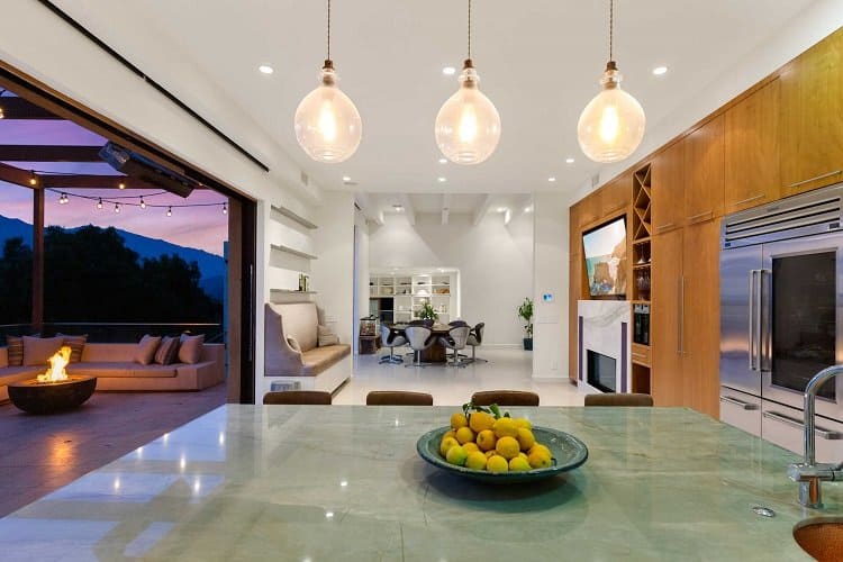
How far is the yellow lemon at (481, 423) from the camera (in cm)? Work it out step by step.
Opposite edges: (468, 422), (494, 422)
Real span ≈ 8.4 cm
Span in pixels = 494 − 468 = 26 px
Focal length ≈ 440 px
Distance = focal length × real span ÷ span in pixels = 440 × 8.4 ÷ 26 = 142.2 cm
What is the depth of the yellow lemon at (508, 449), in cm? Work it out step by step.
Opposite edges: (495, 448), (520, 448)
Real span ≈ 7.3 cm
Span in pixels = 520 − 495 = 25 px
Distance = focal length × real span ÷ span in pixels = 440 × 7.3 ÷ 25 = 128.5 cm
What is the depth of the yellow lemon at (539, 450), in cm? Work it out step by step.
Opposite edges: (528, 451), (551, 454)
Real span ≈ 7.2 cm
Span in pixels = √((551 − 528)² + (454 − 451)²) = 23 px
Distance = focal length × real span ÷ span in pixels = 440 × 7.2 ÷ 23 = 137.7 cm
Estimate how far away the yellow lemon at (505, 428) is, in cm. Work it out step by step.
Opposite edges: (492, 428), (517, 428)
Real span ≈ 7.6 cm
Span in pixels = 517 − 492 = 25 px
Distance = focal length × real span ÷ span in pixels = 440 × 7.6 ÷ 25 = 133.8 cm
